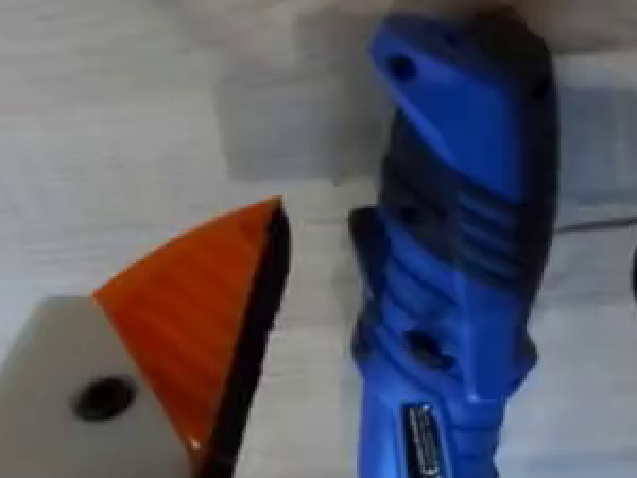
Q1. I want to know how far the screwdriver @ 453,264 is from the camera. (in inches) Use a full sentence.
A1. The camera sees the screwdriver @ 453,264 at a depth of 7.9 in.

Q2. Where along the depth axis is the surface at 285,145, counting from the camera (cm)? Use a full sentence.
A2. From where the picture was taken, the surface at 285,145 is about 23.1 cm away.

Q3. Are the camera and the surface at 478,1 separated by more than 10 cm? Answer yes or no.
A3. yes

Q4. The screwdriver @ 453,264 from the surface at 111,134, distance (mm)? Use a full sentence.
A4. Measured point to point, the screwdriver @ 453,264 and the surface at 111,134 are 108 mm apart.

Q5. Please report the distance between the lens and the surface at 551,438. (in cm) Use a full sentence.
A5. Relative to the camera, the surface at 551,438 sits at a depth of 29.3 cm.

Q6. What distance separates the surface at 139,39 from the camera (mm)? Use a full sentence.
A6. The camera sees the surface at 139,39 at a depth of 218 mm.

